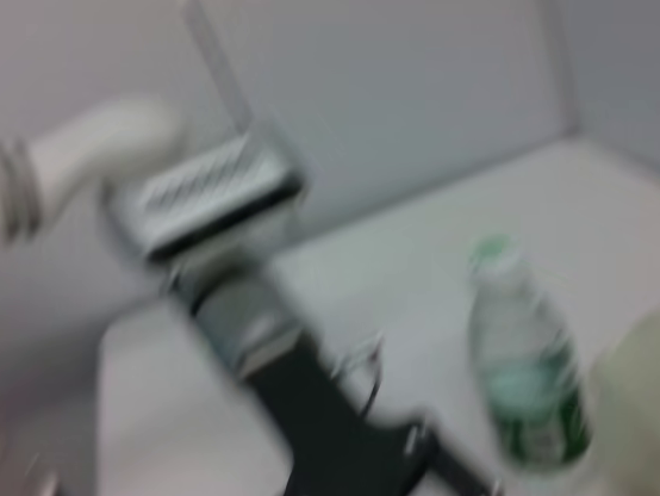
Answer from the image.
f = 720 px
The point at [63, 44] and the point at [368, 374]: which is further from the camera?
the point at [63, 44]
The bottle @ [525, 378] and the point at [291, 132]: which is further from the camera?
the point at [291, 132]
Let me know the depth of the point at [18, 363]. A rough figure will do.
about 84 cm
If I'm looking through this camera, how far away is the point at [422, 99]? A rough figure will do.
about 81 cm
How far is the point at [291, 132] away from the bottle @ [525, 378]? A rough figure will do.
about 47 cm
Is the point at [592, 175] less than 50 cm out from the lens? (yes/no)
no
How far from the point at [48, 364] is the point at [18, 363]? A rough figure will do.
about 3 cm
